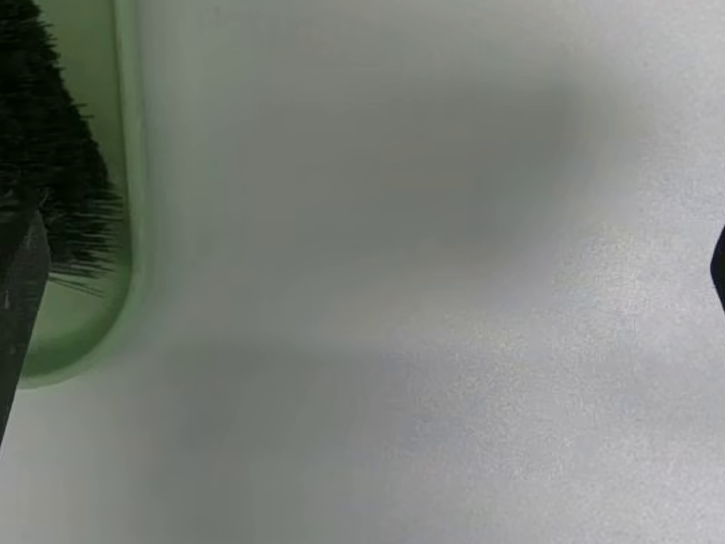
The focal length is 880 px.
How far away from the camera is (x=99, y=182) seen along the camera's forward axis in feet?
0.63

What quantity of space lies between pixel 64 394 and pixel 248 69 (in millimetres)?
94

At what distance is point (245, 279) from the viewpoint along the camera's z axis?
204 mm

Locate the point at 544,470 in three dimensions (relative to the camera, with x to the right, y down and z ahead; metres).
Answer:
(0.042, 0.046, 0.206)

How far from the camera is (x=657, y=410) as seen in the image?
0.657 feet

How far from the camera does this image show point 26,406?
217 millimetres

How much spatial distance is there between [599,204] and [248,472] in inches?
4.09

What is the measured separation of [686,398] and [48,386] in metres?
0.15

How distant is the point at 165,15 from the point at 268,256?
59mm

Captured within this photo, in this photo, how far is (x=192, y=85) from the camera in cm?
19.6

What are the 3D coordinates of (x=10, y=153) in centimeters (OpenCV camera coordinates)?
(-6.6, -2.2, 16.0)

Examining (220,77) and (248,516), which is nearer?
(220,77)

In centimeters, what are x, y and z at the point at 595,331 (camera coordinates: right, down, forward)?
(5.1, 1.3, 19.8)

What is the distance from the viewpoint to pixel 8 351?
0.11 metres

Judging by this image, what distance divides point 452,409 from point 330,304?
37 millimetres

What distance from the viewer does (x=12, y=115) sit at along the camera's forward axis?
16.7 centimetres

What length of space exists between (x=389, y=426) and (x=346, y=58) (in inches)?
3.36

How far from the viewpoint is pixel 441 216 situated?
0.20 meters

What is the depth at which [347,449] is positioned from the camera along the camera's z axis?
0.688 ft

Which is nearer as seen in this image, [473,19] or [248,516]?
[473,19]
